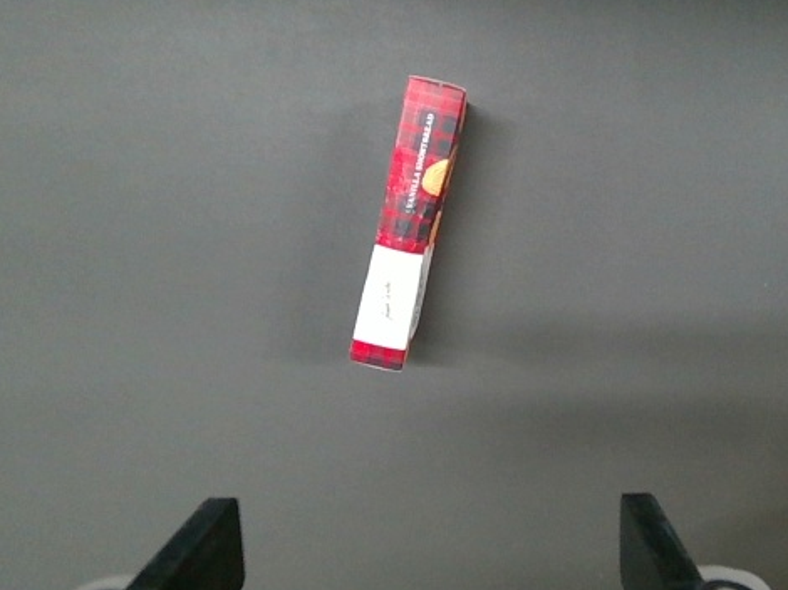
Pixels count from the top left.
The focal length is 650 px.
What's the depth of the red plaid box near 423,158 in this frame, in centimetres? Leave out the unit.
44.1

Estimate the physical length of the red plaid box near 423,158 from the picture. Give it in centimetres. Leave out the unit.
20.7

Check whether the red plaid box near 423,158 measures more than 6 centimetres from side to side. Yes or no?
No

